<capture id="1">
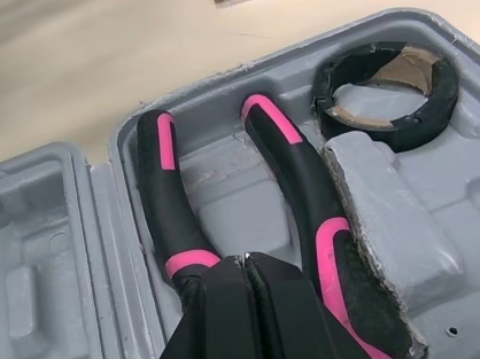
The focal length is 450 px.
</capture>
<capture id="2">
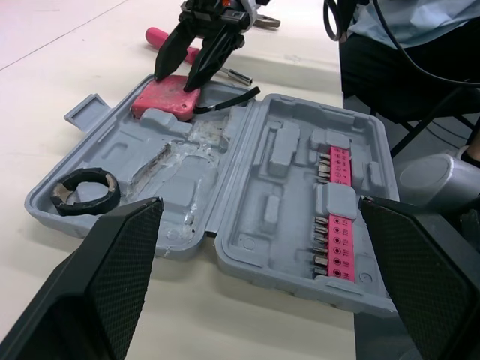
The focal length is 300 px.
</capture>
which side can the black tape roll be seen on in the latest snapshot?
left
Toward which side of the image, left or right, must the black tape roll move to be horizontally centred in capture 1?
left
